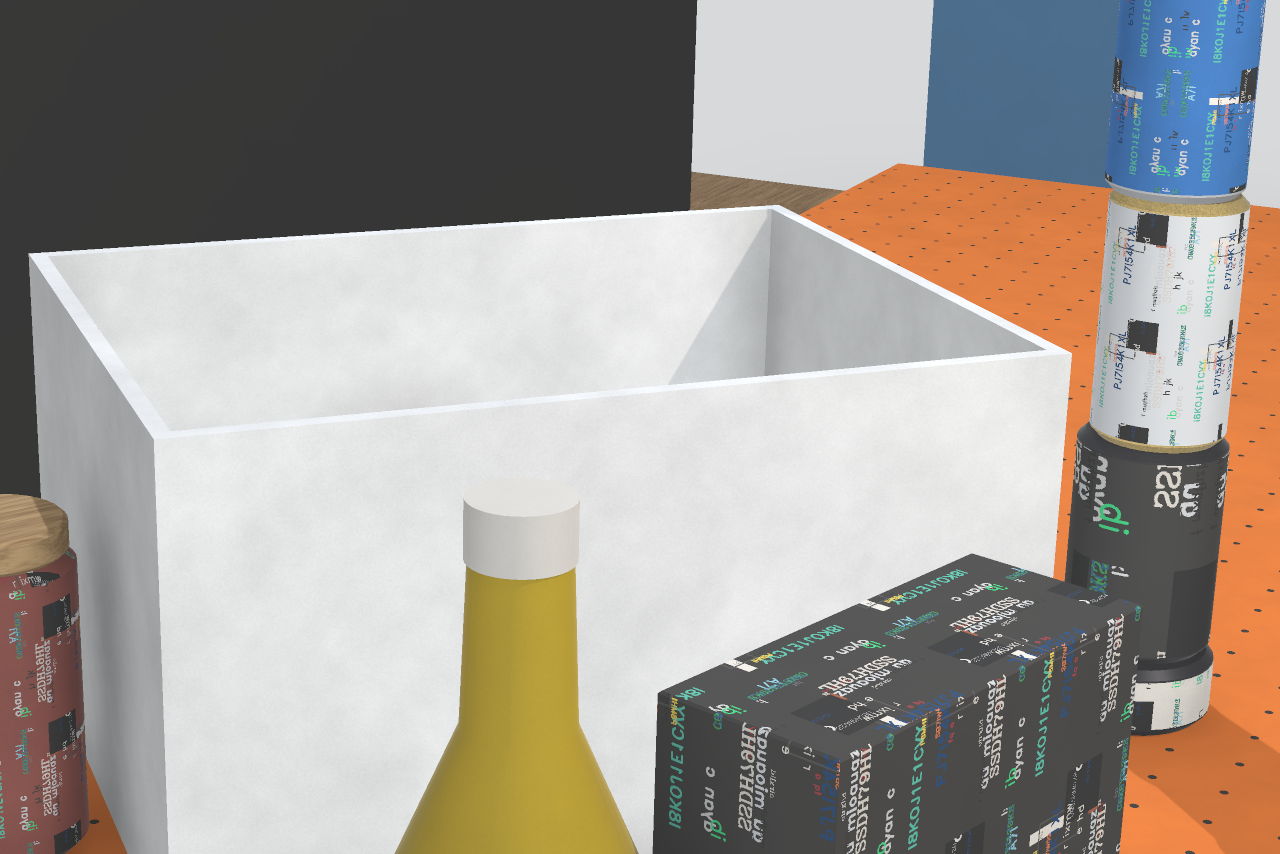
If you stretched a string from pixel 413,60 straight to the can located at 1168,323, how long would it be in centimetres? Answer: around 105.3 cm
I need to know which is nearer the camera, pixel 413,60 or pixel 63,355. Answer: pixel 63,355
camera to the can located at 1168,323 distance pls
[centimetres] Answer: around 115.7 cm
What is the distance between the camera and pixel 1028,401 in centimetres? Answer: around 106.8 cm
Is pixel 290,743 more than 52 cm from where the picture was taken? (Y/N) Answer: Y
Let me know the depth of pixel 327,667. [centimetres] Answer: around 97.9 cm
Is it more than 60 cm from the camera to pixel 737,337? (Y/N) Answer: Y
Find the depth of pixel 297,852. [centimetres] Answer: around 99.8 cm
